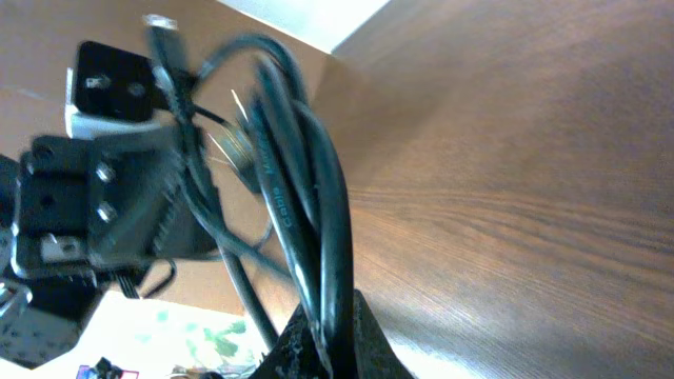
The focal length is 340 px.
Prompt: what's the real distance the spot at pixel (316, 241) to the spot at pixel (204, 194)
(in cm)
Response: 9.1 cm

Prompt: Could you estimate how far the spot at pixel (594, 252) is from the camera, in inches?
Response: 8.0 in

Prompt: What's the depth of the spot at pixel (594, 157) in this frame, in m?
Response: 0.221 m

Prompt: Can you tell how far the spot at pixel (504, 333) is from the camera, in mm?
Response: 239 mm

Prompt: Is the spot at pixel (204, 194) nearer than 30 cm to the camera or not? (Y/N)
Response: Y

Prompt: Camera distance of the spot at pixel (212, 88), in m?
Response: 0.903 m

